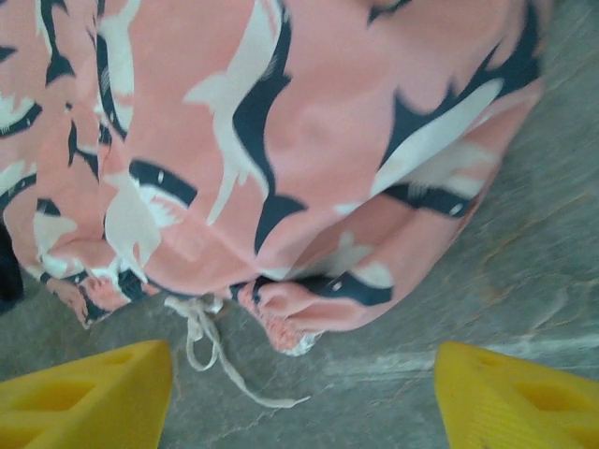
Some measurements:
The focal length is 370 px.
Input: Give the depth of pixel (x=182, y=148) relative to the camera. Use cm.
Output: ~19.4 cm.
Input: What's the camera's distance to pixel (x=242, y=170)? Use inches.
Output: ~7.2 in.
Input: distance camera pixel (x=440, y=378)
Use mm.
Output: ~91 mm.
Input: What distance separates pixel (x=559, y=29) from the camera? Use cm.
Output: ~16.8 cm.
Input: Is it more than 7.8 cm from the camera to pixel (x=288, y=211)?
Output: Yes.
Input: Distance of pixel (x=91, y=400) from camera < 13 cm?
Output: Yes.
